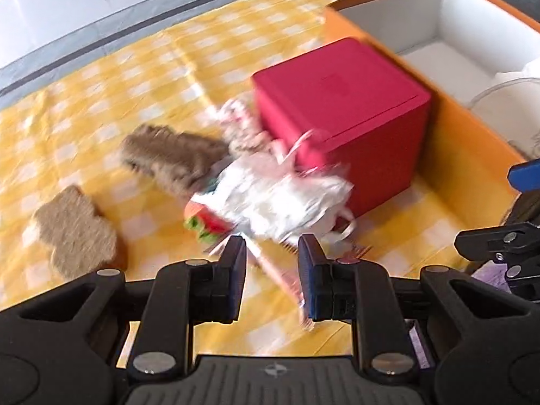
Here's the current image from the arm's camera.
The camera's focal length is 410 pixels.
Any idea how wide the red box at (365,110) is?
16.2 cm
